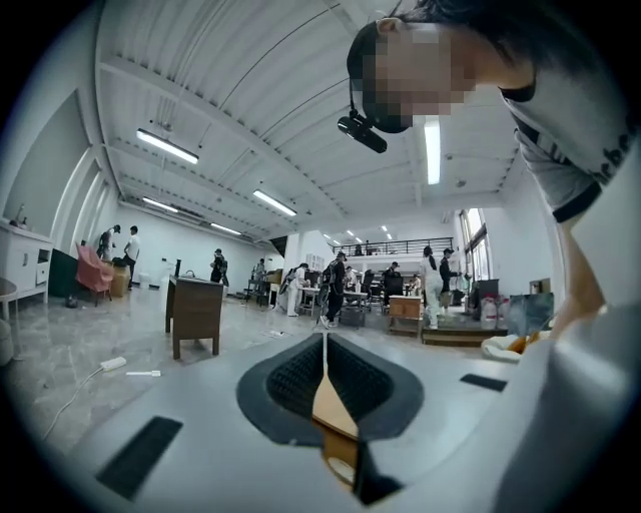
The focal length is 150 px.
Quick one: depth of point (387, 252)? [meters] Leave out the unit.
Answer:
6.69
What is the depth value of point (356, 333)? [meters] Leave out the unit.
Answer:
2.75
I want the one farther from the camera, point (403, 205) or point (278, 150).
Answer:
point (403, 205)
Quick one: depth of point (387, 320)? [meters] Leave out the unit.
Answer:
3.07
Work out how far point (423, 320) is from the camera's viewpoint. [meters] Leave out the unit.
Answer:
2.78
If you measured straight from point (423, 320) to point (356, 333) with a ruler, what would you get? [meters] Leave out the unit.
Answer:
1.53
